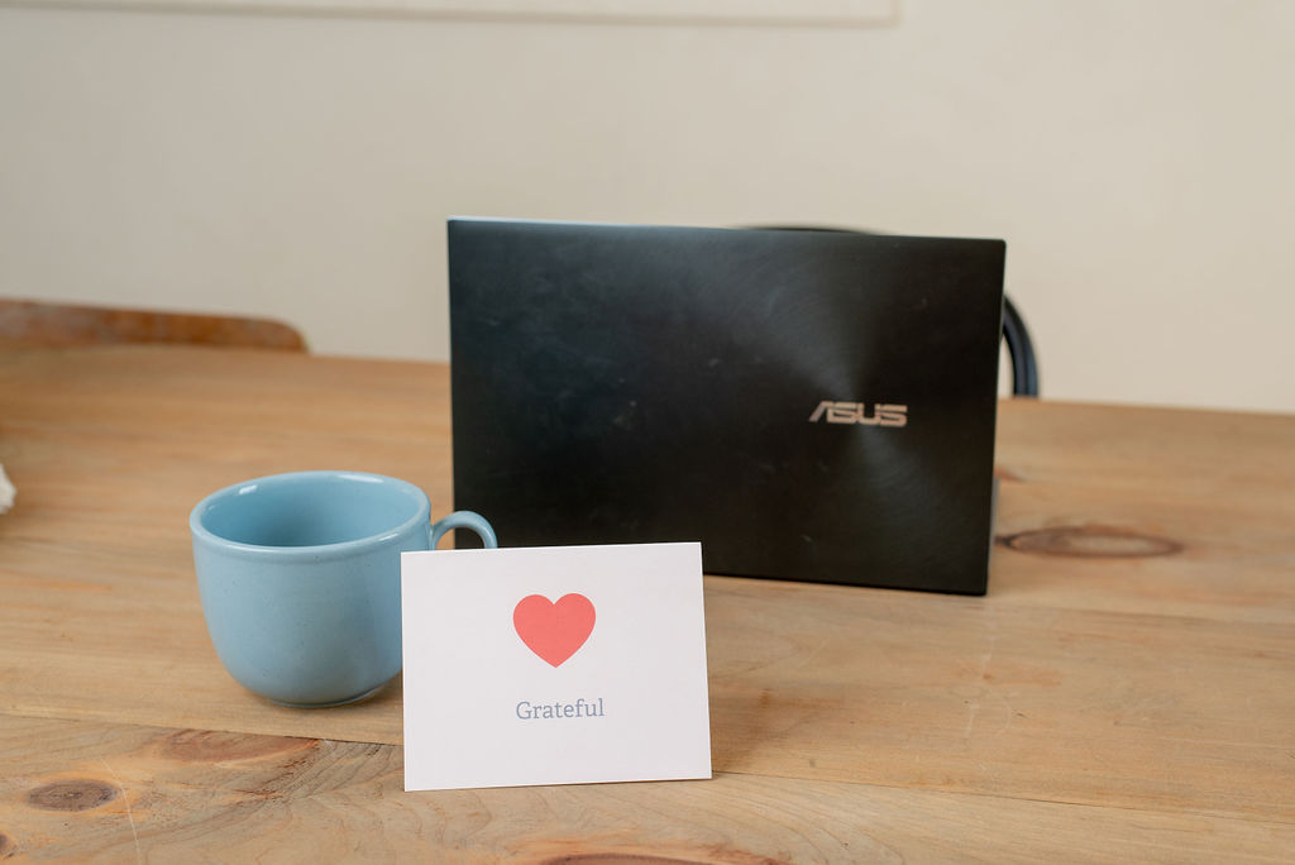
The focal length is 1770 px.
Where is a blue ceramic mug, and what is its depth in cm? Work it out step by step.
Position in the image: (311, 581)
Edges: (220, 660), (417, 487)
Size in the image = √((417 − 220)² + (660 − 487)²) = 262 px
Real size ≈ 12.7 cm
Distance from the camera = focal length × real size ÷ size in the image = 1770 × 12.7 ÷ 262 = 85.8 cm
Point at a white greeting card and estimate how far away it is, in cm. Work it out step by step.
Position in the image: (554, 665)
Edges: (405, 670), (705, 660)
Size in the image = √((705 − 405)² + (670 − 660)²) = 300 px
Real size ≈ 14.2 cm
Distance from the camera = focal length × real size ÷ size in the image = 1770 × 14.2 ÷ 300 = 83.8 cm
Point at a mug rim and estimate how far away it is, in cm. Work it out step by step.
Position in the image: (309, 549)
Edges: (190, 526), (430, 507)
Size in the image = √((430 − 190)² + (526 − 507)²) = 241 px
Real size ≈ 11.5 cm
Distance from the camera = focal length × real size ÷ size in the image = 1770 × 11.5 ÷ 241 = 84.5 cm
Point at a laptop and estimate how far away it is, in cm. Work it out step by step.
Position in the image: (732, 393)
Edges: (452, 355), (992, 433)
Size in the image = √((992 − 452)² + (433 − 355)²) = 546 px
Real size ≈ 31.1 cm
Distance from the camera = focal length × real size ÷ size in the image = 1770 × 31.1 ÷ 546 = 100.8 cm
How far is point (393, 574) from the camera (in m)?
0.858
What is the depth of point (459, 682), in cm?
82.9
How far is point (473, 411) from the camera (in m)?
1.034
